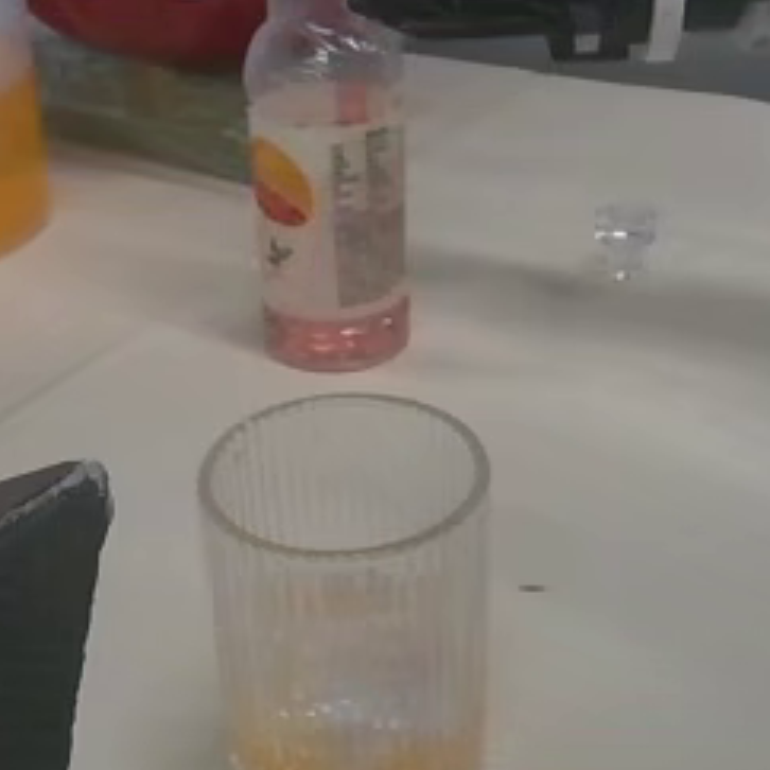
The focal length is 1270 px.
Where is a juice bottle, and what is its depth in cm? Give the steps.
Pixel: (322, 62)
Edge pixels: (254, 115), (400, 109)
Size in pixels = sqrt((400 - 254)**2 + (115 - 109)**2) = 146 px
Actual size ~ 5.5 cm
Depth = focal length * actual size / size in pixels = 1270 * 5.5 / 146 = 47.8 cm
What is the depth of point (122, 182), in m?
0.709
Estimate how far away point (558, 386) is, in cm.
50.9
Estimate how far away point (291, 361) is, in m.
0.521
